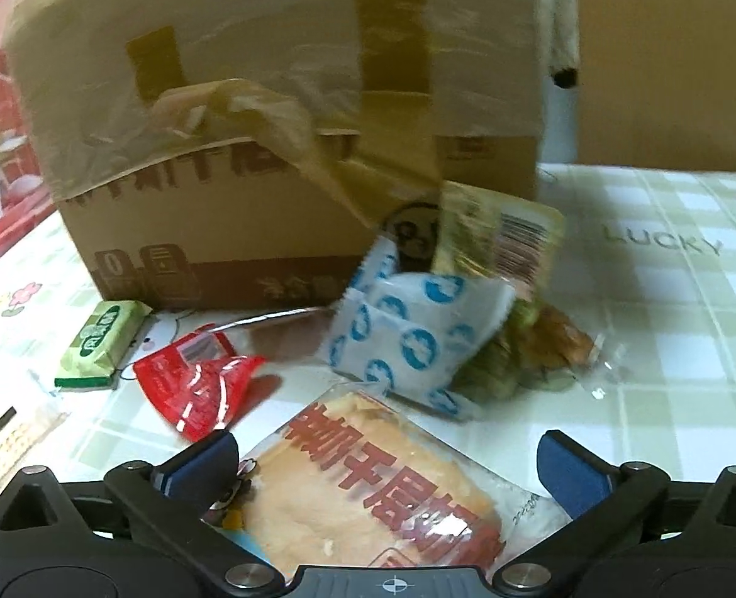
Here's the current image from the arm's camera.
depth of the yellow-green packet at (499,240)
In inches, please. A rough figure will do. 8 in
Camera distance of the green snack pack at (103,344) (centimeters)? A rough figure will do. 27 cm
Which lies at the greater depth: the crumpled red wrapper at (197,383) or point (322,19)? The crumpled red wrapper at (197,383)
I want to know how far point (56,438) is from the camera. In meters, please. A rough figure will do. 0.23 m
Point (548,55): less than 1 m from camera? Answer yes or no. Yes
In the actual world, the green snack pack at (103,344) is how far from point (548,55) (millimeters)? 778 mm
